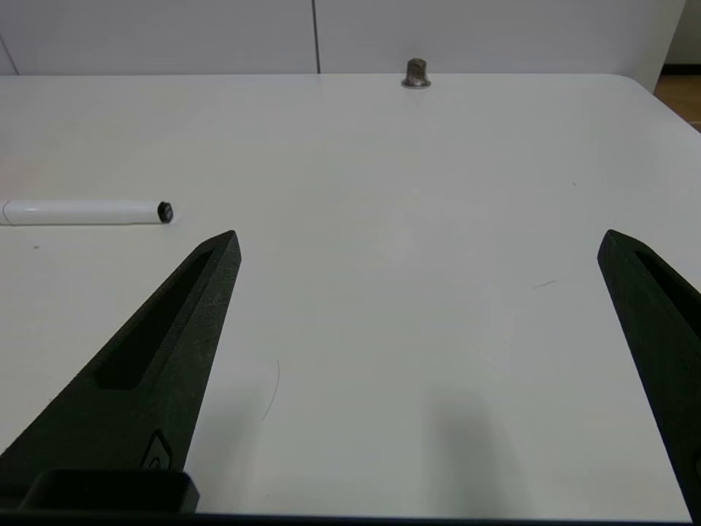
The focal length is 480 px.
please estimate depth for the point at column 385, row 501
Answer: 19 centimetres
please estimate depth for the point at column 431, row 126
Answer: 49 centimetres
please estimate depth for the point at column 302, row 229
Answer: 35 centimetres
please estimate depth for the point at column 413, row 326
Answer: 27 centimetres
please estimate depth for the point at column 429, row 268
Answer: 31 centimetres
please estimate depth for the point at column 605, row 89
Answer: 56 centimetres
